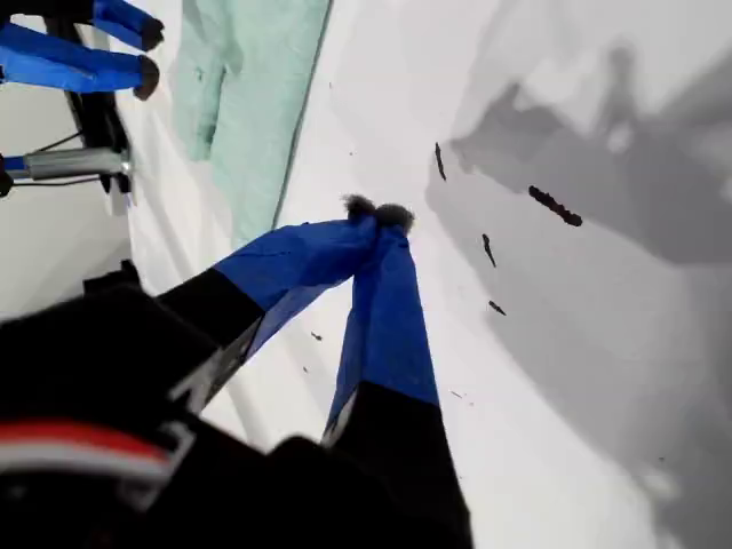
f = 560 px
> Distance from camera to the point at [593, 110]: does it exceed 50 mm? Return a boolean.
True
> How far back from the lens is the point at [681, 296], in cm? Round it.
10
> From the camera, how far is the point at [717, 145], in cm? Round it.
9
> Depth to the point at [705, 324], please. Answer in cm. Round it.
10
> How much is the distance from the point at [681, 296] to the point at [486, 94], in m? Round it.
0.06
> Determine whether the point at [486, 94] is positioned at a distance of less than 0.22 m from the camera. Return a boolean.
True
